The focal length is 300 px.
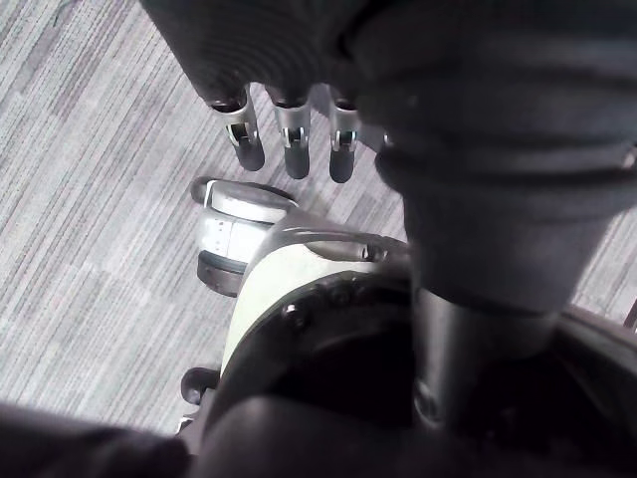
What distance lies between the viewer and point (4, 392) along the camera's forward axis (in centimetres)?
56.1

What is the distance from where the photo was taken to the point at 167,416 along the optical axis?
0.628 meters

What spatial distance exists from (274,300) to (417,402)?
0.077 m

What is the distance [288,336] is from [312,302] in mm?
16

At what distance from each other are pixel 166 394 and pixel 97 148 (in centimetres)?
49.4

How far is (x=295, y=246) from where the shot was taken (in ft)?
0.641

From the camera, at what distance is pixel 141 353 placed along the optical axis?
60.2 centimetres

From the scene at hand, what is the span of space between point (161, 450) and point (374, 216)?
655mm

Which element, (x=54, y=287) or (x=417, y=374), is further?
(x=54, y=287)

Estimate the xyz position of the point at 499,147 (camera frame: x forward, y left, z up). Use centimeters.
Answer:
(5.5, -3.1, 1.8)

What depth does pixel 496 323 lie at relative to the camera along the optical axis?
7.1 centimetres

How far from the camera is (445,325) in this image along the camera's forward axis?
7.6 centimetres

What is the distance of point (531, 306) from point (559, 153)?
0.034m

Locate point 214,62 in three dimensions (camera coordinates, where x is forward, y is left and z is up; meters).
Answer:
(0.092, 0.034, 0.057)

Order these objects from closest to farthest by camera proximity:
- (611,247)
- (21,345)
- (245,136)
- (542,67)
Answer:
(542,67) → (245,136) → (21,345) → (611,247)

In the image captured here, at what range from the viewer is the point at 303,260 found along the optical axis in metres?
0.175

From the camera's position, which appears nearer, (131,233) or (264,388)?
(264,388)

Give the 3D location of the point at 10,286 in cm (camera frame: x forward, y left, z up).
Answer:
(54.2, 57.5, -6.9)

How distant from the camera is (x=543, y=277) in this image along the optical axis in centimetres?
6.5

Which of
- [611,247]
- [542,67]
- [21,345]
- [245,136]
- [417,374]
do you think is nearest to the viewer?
[542,67]

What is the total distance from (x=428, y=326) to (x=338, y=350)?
40 millimetres

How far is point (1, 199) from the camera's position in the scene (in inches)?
20.57

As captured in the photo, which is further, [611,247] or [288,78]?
[611,247]
